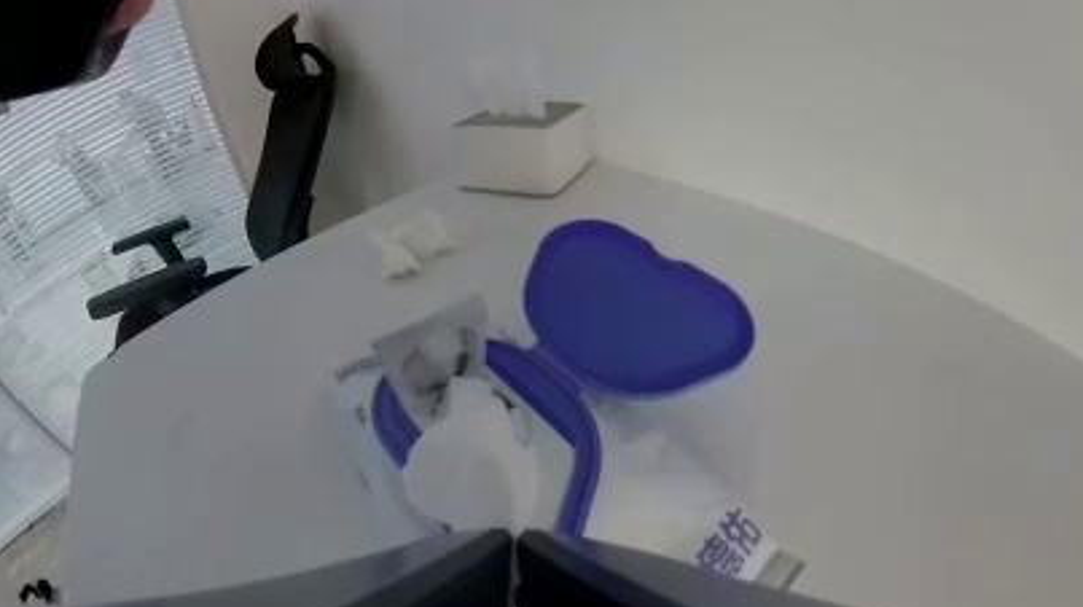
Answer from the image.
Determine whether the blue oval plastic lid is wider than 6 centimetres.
Yes.

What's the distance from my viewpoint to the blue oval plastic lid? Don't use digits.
Seventeen centimetres.

